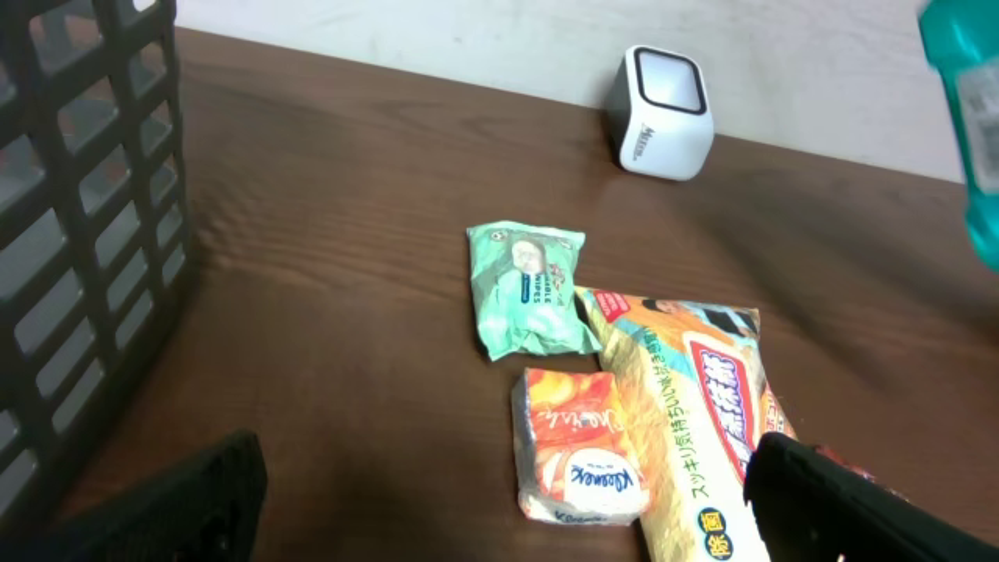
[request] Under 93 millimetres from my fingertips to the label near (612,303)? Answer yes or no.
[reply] no
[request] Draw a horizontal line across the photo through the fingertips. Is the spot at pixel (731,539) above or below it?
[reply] below
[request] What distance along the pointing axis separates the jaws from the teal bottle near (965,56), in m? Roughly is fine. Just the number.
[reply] 0.17
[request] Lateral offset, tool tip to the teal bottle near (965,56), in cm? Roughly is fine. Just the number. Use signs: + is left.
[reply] -20
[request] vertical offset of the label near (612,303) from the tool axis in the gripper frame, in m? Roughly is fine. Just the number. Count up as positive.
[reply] -0.08
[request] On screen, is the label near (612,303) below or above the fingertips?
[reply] above
